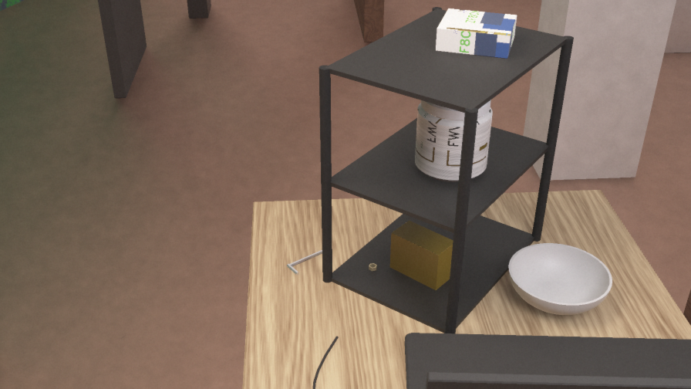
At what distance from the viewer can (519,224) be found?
1103 millimetres

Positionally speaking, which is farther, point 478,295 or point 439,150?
point 478,295

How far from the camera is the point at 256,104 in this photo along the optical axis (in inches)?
111.84

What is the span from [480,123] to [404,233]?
183mm

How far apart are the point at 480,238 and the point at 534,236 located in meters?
0.073

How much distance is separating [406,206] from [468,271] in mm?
182

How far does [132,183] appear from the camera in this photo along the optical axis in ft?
7.765

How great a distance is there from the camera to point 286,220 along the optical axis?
1.112 meters

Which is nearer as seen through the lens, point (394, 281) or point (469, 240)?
point (394, 281)

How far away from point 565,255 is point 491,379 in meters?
0.475

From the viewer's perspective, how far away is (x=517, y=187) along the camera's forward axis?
2348 mm

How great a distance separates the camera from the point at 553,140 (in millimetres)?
985

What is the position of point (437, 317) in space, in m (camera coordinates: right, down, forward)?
(0.110, 0.147, 0.926)

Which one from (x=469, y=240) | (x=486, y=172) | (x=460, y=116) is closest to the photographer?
(x=460, y=116)

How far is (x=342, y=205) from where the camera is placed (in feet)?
3.757

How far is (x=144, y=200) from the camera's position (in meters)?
2.285

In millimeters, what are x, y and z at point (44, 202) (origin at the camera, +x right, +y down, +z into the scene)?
(-882, 24, 2273)

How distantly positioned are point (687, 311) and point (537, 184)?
1055mm

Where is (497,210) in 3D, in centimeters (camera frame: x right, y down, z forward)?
(22.3, 2.3, 113.5)

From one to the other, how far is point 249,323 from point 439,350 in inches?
8.98

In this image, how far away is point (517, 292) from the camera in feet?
3.076

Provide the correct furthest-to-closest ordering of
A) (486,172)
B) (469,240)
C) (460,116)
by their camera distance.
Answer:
(469,240), (486,172), (460,116)
